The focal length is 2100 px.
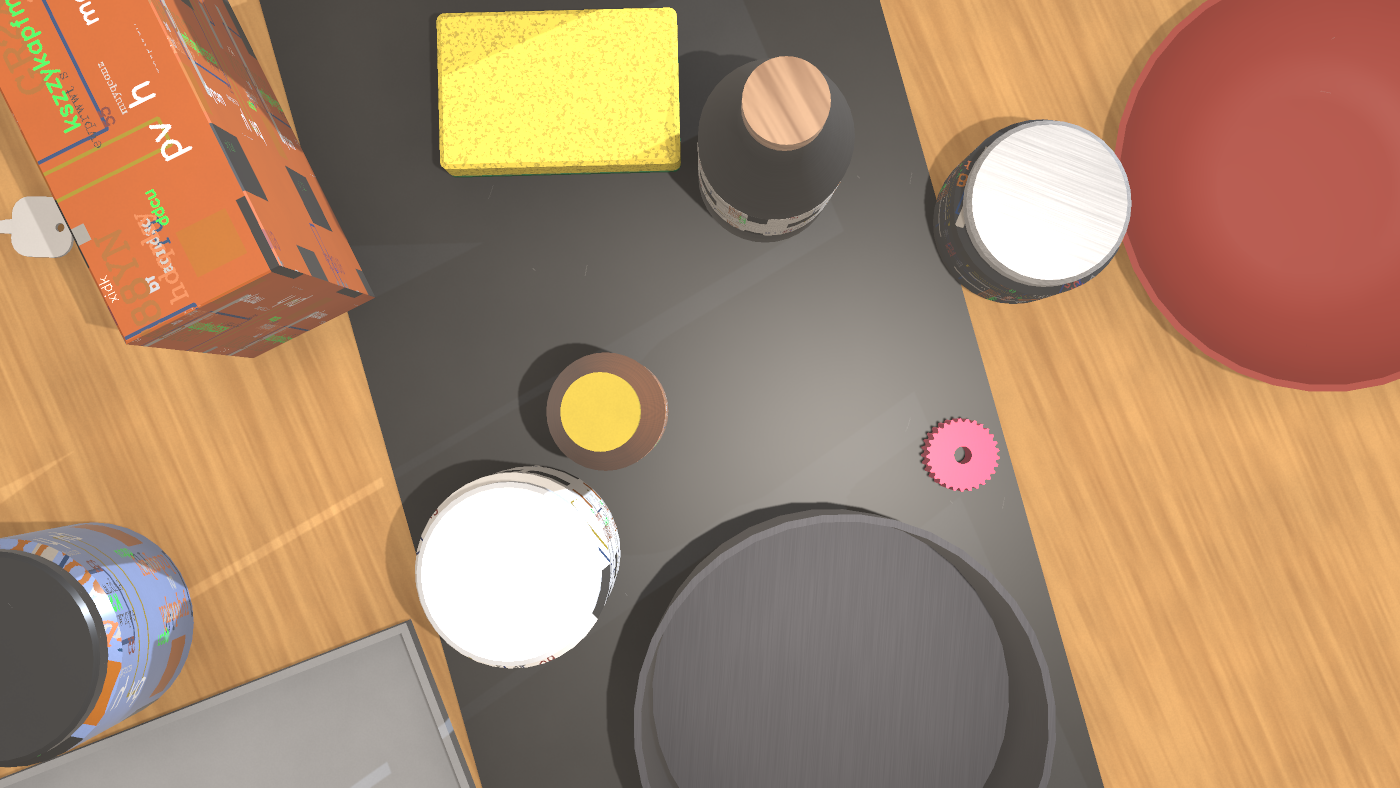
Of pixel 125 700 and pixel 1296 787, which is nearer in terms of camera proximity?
pixel 125 700

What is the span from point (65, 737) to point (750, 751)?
0.975 feet

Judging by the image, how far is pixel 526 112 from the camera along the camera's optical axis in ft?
2.970

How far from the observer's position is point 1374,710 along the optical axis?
37.12 inches

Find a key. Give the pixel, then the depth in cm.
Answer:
(37,228), 94.1 cm

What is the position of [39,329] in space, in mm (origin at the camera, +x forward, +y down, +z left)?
(944, -29, 296)

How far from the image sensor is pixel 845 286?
941mm

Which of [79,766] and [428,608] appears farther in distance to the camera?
[79,766]

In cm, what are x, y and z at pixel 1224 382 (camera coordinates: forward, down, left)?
(94.4, -0.5, -23.5)

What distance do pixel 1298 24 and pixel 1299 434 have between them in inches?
7.17

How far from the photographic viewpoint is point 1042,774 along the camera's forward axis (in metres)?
0.846

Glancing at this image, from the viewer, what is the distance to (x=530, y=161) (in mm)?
905

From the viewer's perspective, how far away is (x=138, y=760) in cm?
93.7

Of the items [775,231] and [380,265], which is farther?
[380,265]

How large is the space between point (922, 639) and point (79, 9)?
1.468ft

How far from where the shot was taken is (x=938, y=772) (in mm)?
936

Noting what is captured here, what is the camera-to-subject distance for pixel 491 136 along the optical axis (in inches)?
35.64

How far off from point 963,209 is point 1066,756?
25.9 centimetres

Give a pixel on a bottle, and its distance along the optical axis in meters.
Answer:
(773,148), 0.725 meters
